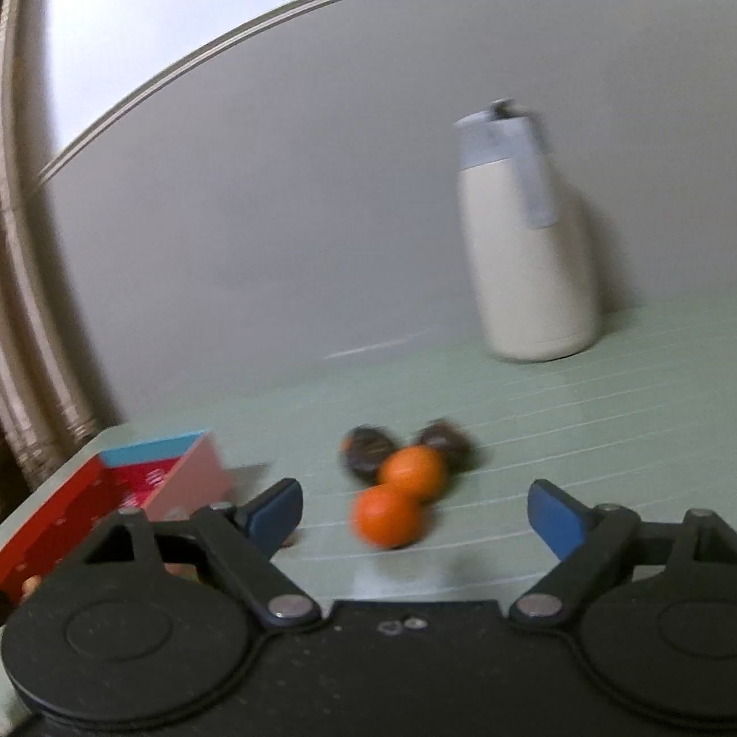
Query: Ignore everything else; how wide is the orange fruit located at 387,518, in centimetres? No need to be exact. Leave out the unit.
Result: 4
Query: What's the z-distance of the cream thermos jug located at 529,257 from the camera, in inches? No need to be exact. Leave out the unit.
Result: 15
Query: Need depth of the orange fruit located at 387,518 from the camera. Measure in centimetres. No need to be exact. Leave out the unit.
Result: 23
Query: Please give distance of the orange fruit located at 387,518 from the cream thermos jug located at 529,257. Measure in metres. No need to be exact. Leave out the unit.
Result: 0.28
